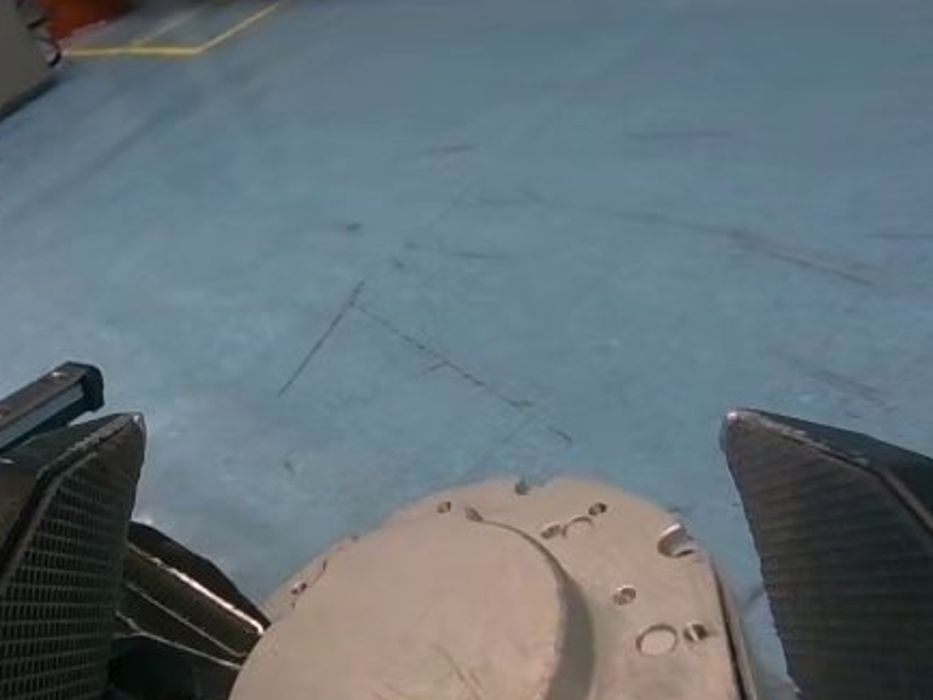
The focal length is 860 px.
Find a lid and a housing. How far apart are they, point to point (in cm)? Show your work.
Lid: at (399, 683), depth ≈ 11.2 cm
Housing: at (673, 692), depth ≈ 10.1 cm
Gap across the image ≈ 3.2 cm
Depth gap = 11.2 - 10.1 = 1.1 cm
Straight-line distance = sqrt(gap across the image^2 + depth gap^2) = sqrt(3.2^2 + 1.1^2) = 3.4 cm
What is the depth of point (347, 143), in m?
0.443
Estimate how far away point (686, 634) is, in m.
0.111
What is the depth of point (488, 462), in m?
0.224
